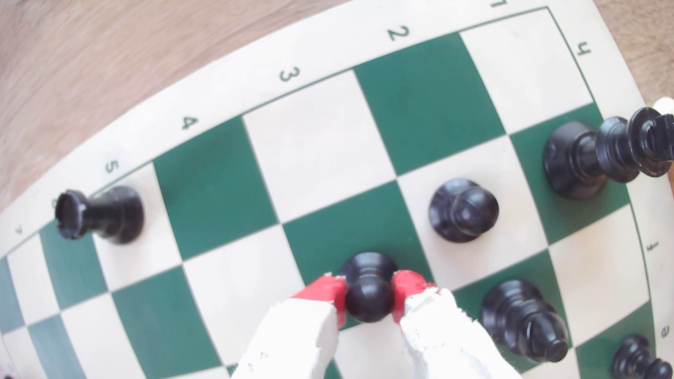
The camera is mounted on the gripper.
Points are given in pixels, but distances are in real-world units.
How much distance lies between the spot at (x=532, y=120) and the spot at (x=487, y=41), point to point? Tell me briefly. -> That's roughly 1.2 inches.
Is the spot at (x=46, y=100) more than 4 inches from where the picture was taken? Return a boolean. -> True
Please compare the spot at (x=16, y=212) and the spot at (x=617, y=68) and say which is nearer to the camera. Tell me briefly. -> Looks like the spot at (x=617, y=68).
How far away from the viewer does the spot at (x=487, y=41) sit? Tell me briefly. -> Estimated at 5.0 inches.
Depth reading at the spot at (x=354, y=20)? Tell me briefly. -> It's 5.3 inches away.
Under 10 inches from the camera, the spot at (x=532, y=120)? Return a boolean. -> True
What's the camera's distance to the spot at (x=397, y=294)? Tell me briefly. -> Depth: 4.2 inches.
